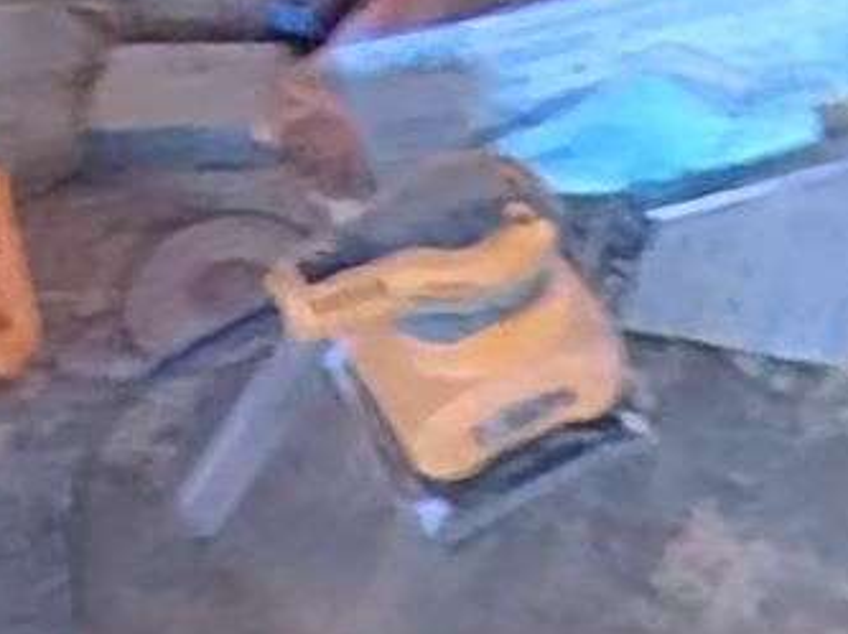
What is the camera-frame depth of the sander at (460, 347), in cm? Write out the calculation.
Opposite edges: (378, 193), (539, 488)
Real size parallel to the image plane ≈ 14.0 cm
Size in pixels = √((539 − 378)² + (488 − 193)²) = 336 px
Focal length ≈ 1950 px
Depth = focal length × real size ÷ size in pixels = 1950 × 14.0 ÷ 336 = 81.2 cm
